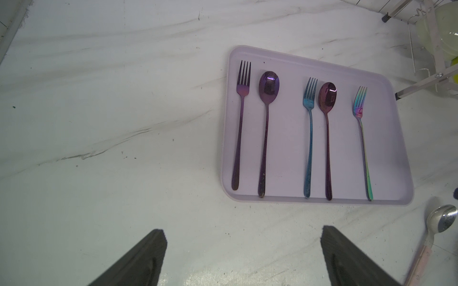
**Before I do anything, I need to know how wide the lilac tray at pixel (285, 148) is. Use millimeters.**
272 mm.

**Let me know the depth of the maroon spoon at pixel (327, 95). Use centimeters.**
31.1 cm.

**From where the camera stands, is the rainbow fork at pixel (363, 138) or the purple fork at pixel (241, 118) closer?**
The purple fork.

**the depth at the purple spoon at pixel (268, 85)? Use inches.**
11.4 in.

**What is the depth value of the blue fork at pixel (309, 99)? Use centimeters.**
31.8 cm.

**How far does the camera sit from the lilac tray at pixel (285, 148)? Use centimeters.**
28.7 cm.

